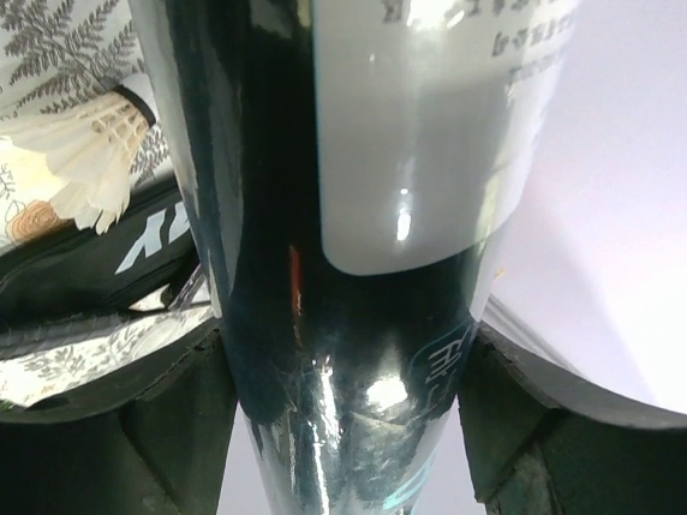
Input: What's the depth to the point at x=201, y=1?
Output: 0.054 meters
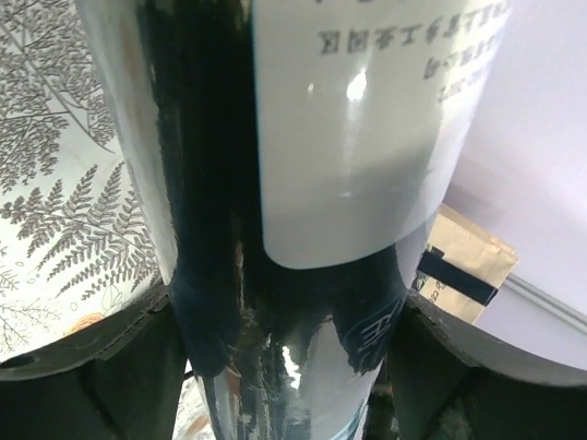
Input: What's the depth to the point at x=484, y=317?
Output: 0.951 meters
